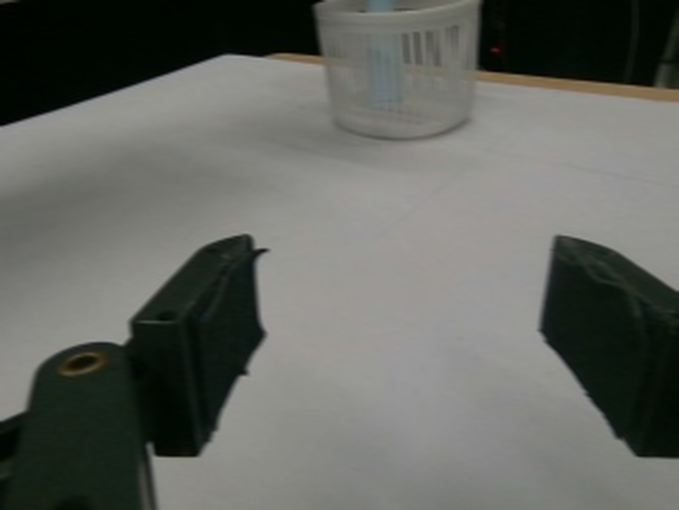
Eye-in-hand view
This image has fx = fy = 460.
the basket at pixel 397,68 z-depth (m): 0.326
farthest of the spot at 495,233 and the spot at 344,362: spot at 495,233
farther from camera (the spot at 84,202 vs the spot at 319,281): spot at 84,202
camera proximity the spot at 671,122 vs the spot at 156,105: spot at 671,122
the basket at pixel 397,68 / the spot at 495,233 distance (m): 0.149
